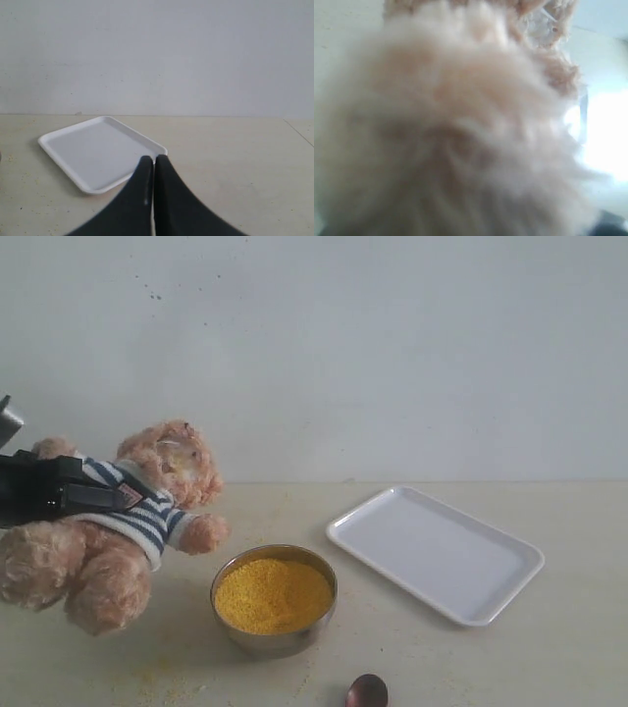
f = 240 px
the tray @ (98, 154) approach depth from the jaw tips (centimeters): 35.2
end effector lateral offset to the tray @ (98, 154) (centimeters; count right as positive): -11.9
